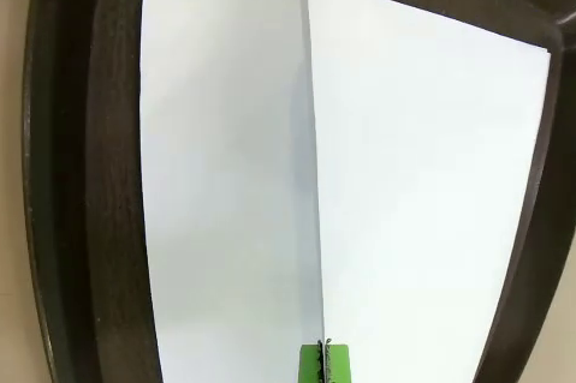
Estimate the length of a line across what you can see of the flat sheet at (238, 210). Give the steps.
Actual span: about 7.3 cm
Endpoints: (145, 215), (316, 207)
Apparent span = sqrt((316 - 145)^2 + (215 - 207)^2) = 171 px
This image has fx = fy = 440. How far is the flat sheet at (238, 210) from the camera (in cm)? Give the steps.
Distance from the camera = focal length * actual span / apparent span = 440 * 7.3 / 171 = 18.8 cm
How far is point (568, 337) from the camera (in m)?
0.359
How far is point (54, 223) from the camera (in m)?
0.147
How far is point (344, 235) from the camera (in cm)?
20.1
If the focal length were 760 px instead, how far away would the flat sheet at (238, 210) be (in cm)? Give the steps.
Distance from the camera = focal length * actual span / apparent span = 760 * 7.3 / 171 = 32.4 cm
